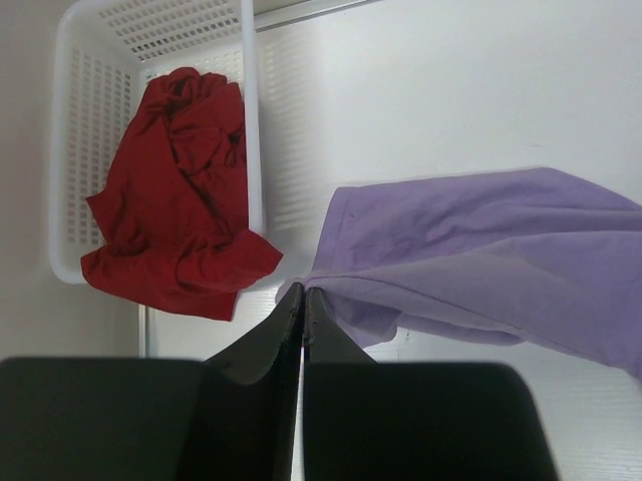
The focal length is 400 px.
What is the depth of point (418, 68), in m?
0.456
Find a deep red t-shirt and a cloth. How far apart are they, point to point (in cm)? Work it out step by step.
Deep red t-shirt: at (177, 190), depth: about 43.9 cm
Cloth: at (482, 251), depth: about 39.5 cm
Offset across the image: about 33.0 cm
Depth offset = 43.9 - 39.5 = 4.4 cm
Distance = sqrt(offset across the image^2 + depth offset^2) = sqrt(33.0^2 + 4.4^2) = 33.3 cm
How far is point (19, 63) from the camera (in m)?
0.434
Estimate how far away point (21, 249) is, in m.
0.417
